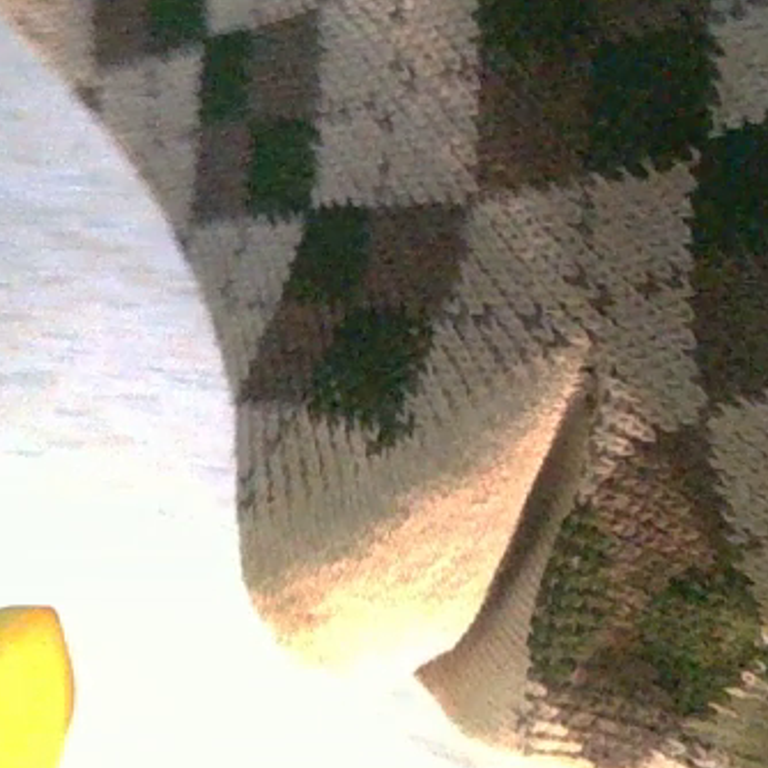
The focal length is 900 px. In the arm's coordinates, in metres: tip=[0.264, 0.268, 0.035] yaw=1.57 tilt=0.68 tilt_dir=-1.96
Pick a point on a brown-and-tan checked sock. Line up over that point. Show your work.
Brown-and-tan checked sock: at (686, 288)
Where the gripper would land: (505, 609)
Error right in the picture ≈ 0.017 m
Error up in the picture ≈ 0.037 m
Picture right, in the arm's axes = (cos(yaw), sin(yaw)) = (cos(1.57), sin(1.57)) = (0.001, 1.000)
Picture up, in the arm's axes = (-sin(yaw), cos(yaw)) = (-1.000, 0.001)
Move = error right × picture right + error up × picture up = 0.017 × (0.001, 1.000) + 0.037 × (-1.000, 0.001) = (-0.037, 0.017) m
Target = tip + move = (0.264, 0.268) + (-0.037, 0.017) = (0.227, 0.285) m
Distance to move = √((-0.037)² + 0.017²) = 0.041 m
Lined up before moving (within 0.02 m)? 0.041 ≥ 0.02, so no
